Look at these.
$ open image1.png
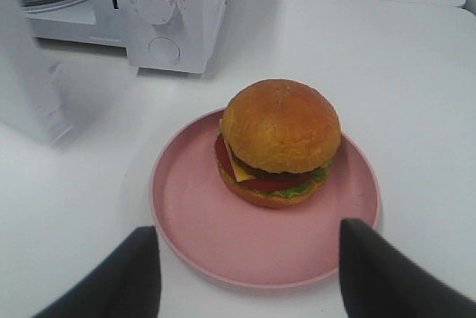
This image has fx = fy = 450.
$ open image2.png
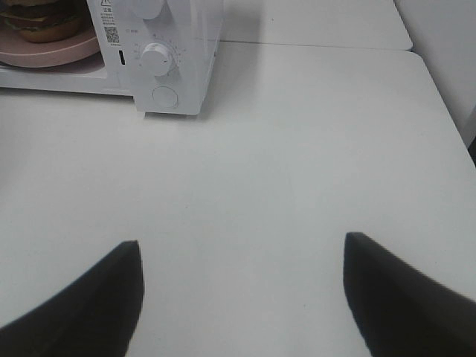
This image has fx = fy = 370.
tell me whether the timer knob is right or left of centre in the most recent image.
left
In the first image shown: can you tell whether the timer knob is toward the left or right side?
left
